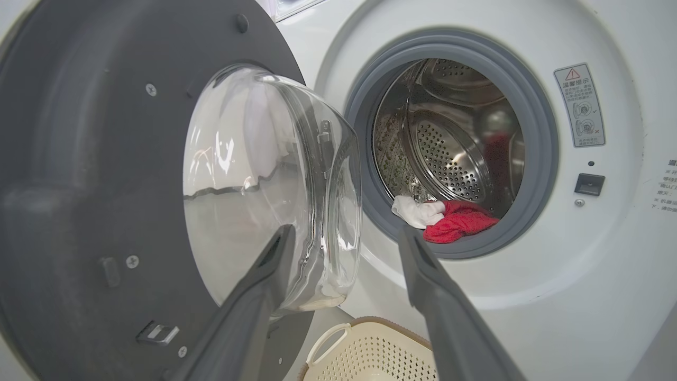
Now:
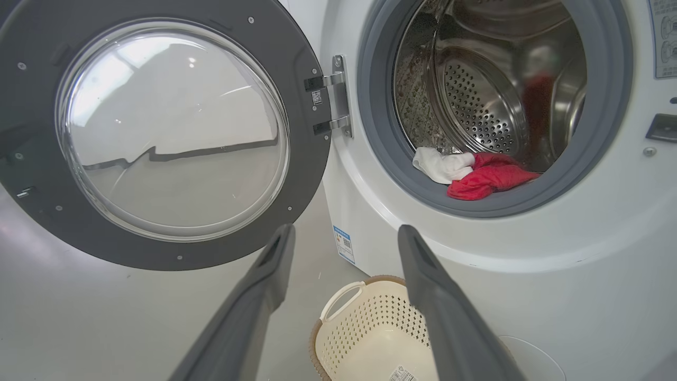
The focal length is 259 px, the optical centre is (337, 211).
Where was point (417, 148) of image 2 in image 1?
[395, 196]
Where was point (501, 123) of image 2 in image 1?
[469, 173]
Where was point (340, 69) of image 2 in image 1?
[327, 130]
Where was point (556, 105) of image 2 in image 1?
[513, 160]
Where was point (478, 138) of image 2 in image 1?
[450, 187]
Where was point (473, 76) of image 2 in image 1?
[442, 134]
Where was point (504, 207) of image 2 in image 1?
[472, 249]
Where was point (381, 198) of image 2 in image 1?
[364, 241]
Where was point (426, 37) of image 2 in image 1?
[401, 102]
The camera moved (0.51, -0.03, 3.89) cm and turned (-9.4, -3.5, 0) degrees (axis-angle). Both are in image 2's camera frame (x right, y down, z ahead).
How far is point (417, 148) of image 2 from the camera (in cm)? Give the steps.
Match in image 1: (395, 196)
Lens distortion: small
Corrected for the turn = (395, 196) rotated by (9.4, 3.5, 0) degrees = (413, 152)
Shift in x = 413 - 417 = -4 px, too small to triangulate
Depth by eye ≈ 51.2 cm
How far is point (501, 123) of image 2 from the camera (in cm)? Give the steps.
Match in image 1: (469, 173)
Lens distortion: small
Corrected for the turn = (469, 173) rotated by (9.4, 3.5, 0) degrees = (495, 126)
Shift in x = 495 - 501 = -6 px, too small to triangulate
Depth by eye ≈ 62.2 cm
